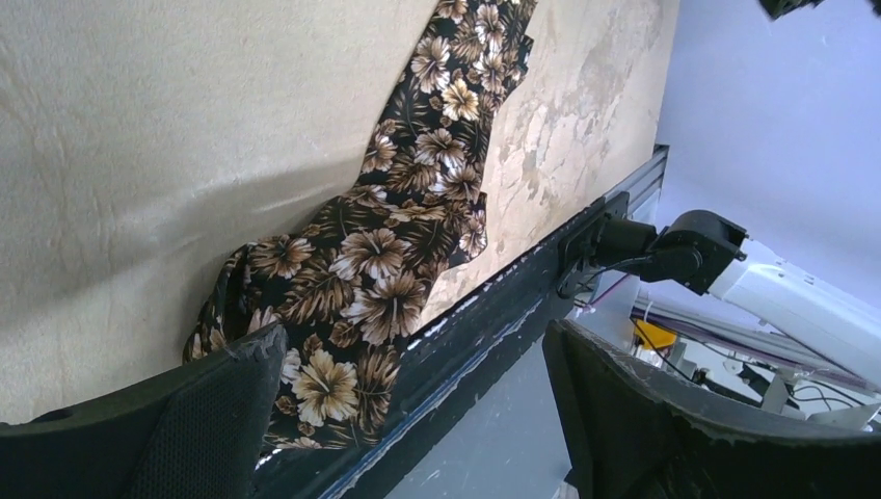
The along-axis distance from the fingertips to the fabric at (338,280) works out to 0.9 in.
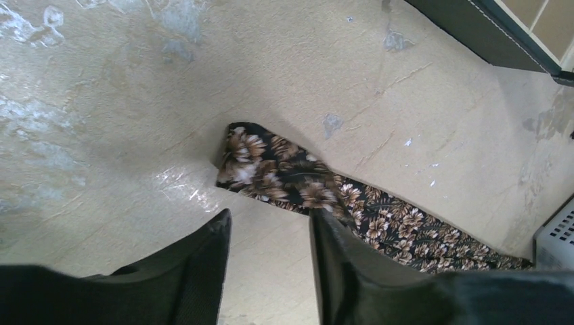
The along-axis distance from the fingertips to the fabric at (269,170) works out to 1.4 in.
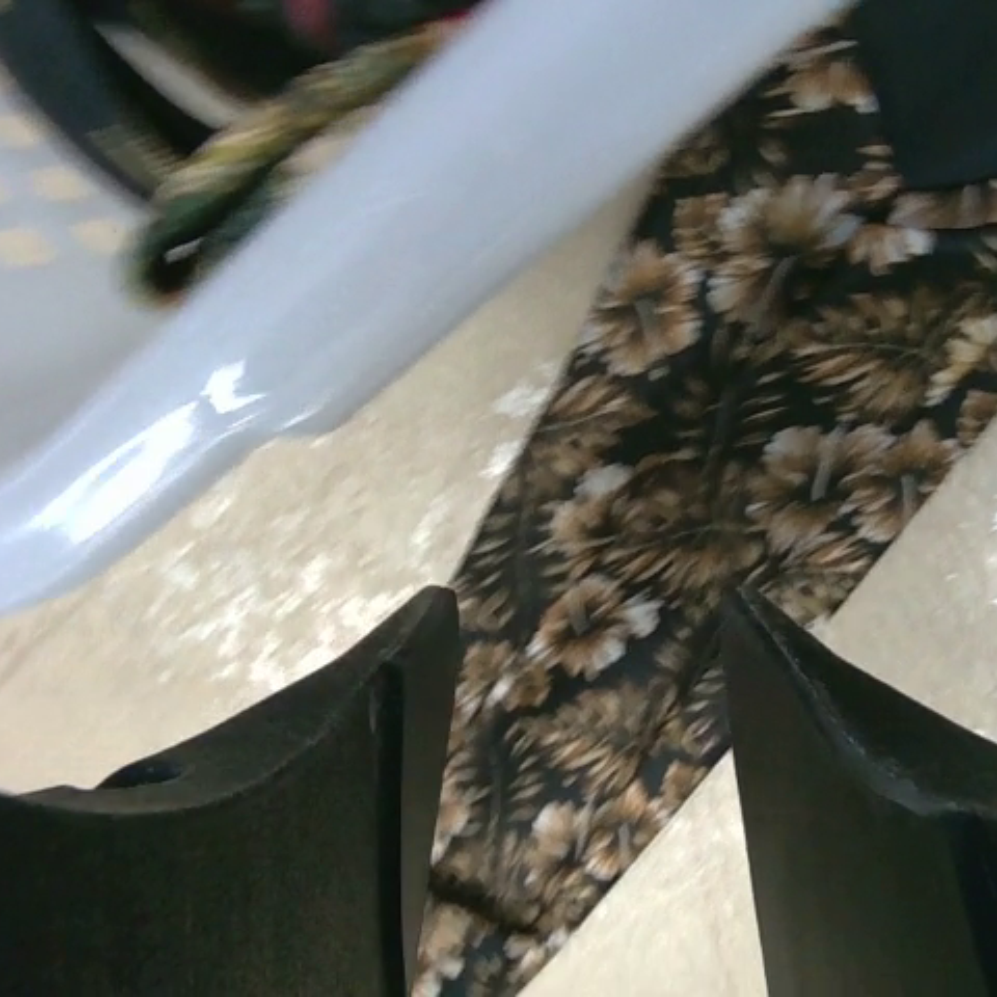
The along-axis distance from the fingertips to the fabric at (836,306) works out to 1.9 in.
